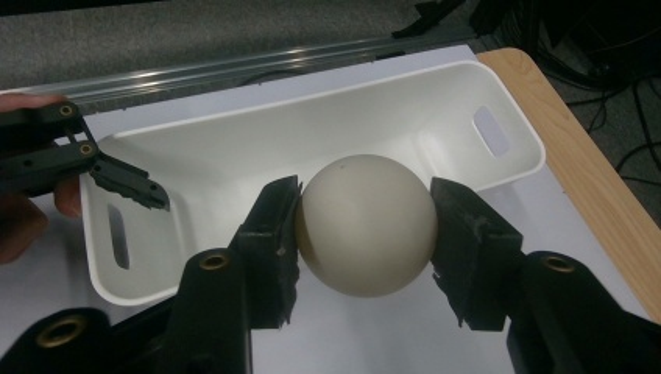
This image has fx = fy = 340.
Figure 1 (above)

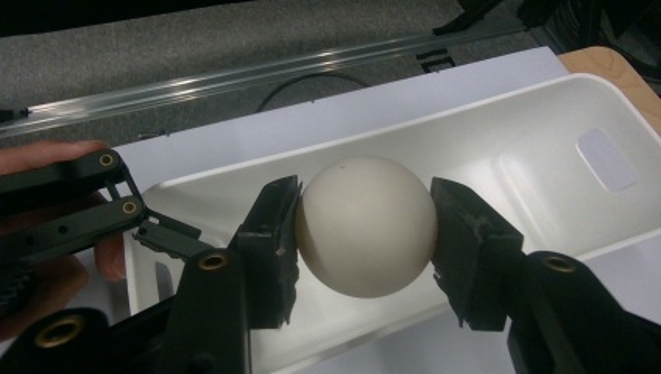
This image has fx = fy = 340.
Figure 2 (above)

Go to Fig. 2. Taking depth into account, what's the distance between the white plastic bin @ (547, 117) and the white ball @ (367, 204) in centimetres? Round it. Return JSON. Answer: {"value_cm": 21}
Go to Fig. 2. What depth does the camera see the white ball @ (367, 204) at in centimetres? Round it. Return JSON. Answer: {"value_cm": 8}
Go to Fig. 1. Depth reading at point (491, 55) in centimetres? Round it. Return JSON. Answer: {"value_cm": 42}
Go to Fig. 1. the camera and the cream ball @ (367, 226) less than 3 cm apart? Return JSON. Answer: {"value": false}
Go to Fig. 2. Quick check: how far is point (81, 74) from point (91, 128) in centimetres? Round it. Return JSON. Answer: {"value_cm": 23}
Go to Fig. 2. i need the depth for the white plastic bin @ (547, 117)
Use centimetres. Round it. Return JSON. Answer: {"value_cm": 23}
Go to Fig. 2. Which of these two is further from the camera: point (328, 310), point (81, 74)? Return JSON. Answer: {"value": "point (81, 74)"}
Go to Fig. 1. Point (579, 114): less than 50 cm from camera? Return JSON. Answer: {"value": false}
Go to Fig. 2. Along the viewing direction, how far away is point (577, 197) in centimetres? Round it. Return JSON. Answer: {"value_cm": 23}
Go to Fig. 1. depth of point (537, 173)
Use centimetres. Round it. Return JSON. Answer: {"value_cm": 33}
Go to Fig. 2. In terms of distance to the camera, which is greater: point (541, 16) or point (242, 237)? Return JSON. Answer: {"value": "point (541, 16)"}
